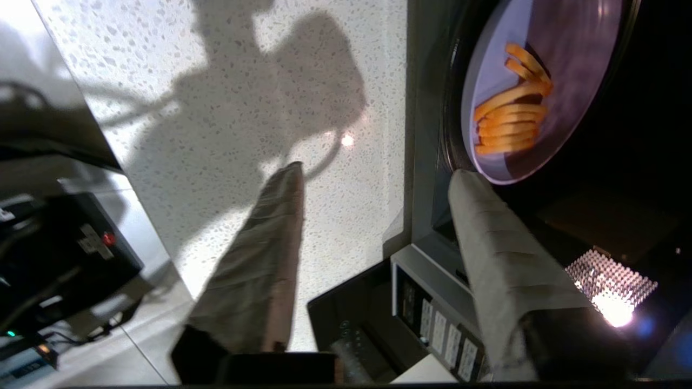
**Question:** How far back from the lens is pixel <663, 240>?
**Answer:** 13.0in.

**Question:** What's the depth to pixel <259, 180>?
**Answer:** 12.2in.

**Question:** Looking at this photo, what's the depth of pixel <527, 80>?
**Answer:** 12.3in.

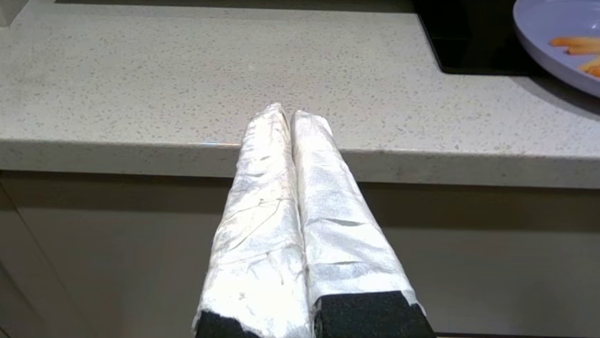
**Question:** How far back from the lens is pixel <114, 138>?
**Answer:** 14.1in.

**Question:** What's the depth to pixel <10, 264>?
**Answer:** 20.4in.

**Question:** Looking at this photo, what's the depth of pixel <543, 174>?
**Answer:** 15.4in.

